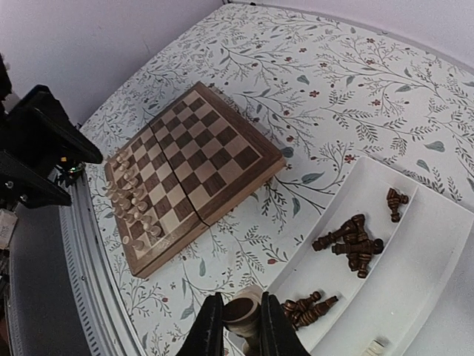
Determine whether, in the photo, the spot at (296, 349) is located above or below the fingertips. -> Below.
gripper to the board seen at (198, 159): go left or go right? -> Left.
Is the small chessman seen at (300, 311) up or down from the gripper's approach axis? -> Down.
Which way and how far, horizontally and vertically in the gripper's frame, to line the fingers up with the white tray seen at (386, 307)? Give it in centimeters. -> Right: 15.9 cm / down: 13.3 cm.
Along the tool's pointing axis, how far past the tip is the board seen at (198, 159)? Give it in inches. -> 12.1 in.
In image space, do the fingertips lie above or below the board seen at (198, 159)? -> Below.
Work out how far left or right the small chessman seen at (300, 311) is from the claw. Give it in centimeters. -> Right: 6.7 cm.
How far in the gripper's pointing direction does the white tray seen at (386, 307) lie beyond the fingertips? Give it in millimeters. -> 72 mm.
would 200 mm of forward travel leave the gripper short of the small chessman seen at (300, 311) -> No.
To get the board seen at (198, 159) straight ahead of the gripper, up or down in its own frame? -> Down.
